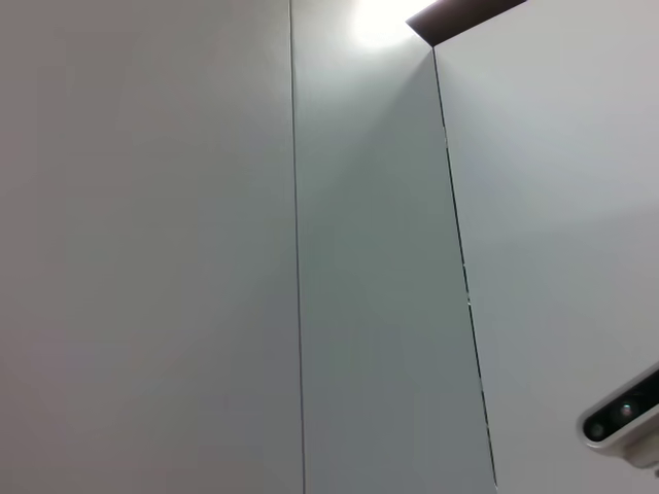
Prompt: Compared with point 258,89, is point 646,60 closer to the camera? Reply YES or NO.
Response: NO.

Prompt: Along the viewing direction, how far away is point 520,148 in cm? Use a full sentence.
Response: The distance from the camera to point 520,148 is 110.8 cm.

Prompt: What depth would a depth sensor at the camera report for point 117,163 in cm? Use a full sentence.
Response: The distance between the lens and point 117,163 is 55.7 cm.

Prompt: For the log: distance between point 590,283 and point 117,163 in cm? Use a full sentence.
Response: As the crow flies, point 590,283 to point 117,163 is 76.3 cm.

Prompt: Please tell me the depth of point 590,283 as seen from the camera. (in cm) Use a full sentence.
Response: The depth of point 590,283 is 100.3 cm.

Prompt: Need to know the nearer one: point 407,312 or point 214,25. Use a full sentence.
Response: Comparing point 407,312 and point 214,25, the smaller distance from the camera belongs to point 214,25.

